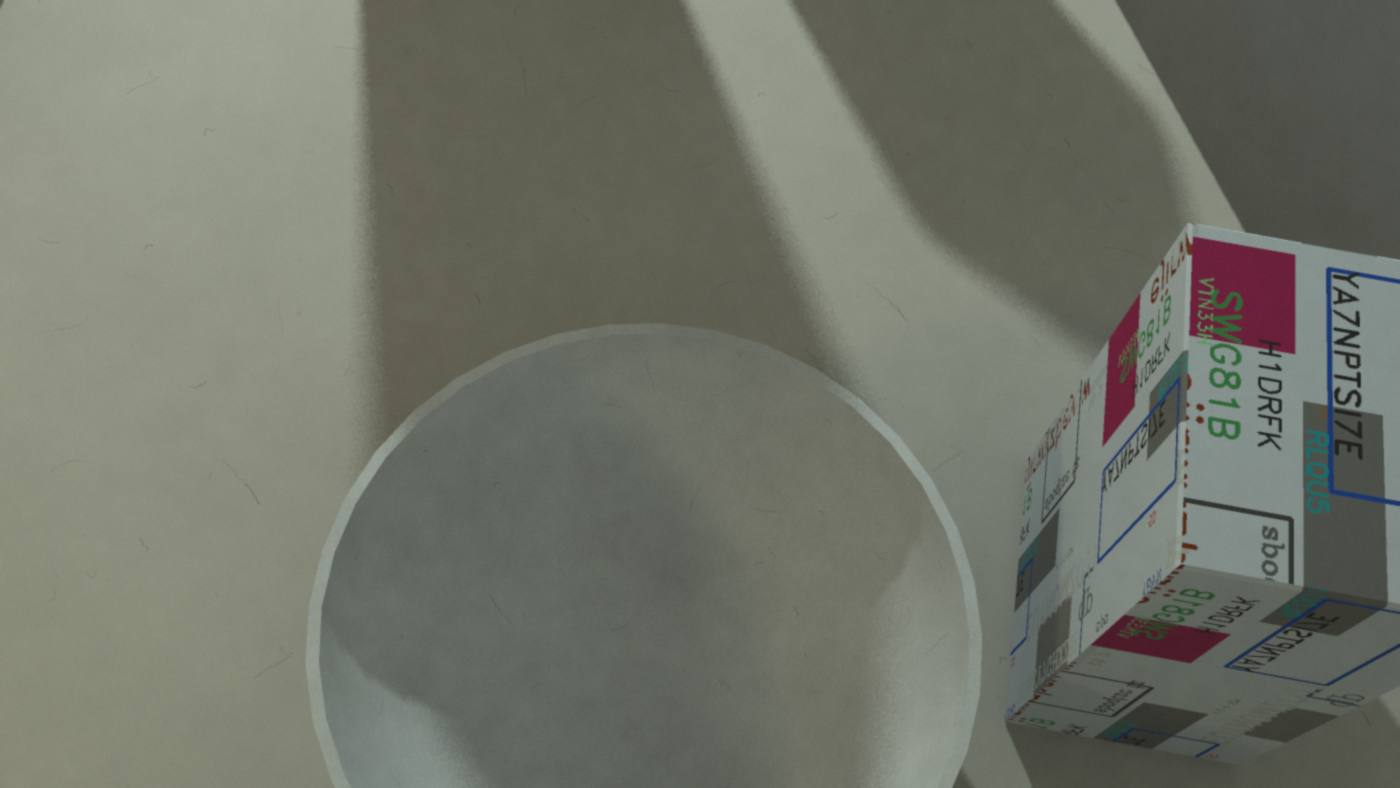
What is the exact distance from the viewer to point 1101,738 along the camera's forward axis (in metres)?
0.401

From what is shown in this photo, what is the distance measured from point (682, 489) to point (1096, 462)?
0.379 feet

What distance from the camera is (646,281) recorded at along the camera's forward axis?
45.4 cm

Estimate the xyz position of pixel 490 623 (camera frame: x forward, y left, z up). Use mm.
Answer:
(399, 57, -62)

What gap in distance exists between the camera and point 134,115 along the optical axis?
18.47 inches

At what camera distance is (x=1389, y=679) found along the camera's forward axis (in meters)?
0.317

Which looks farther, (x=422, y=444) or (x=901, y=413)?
(x=901, y=413)

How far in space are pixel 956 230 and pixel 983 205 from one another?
0.013 m

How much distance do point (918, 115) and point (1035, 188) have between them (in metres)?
0.045

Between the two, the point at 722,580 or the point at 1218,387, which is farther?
the point at 722,580

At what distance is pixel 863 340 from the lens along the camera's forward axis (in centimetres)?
45.0

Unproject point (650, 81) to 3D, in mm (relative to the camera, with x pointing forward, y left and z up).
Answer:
(486, 16, 103)

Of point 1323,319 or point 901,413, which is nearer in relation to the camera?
point 1323,319

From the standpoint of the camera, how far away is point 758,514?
0.408 meters

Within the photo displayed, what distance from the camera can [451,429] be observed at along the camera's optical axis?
0.378 metres

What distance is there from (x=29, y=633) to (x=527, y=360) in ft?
0.513

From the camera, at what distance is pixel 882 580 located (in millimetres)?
387

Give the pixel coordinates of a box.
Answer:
[1220, 508]
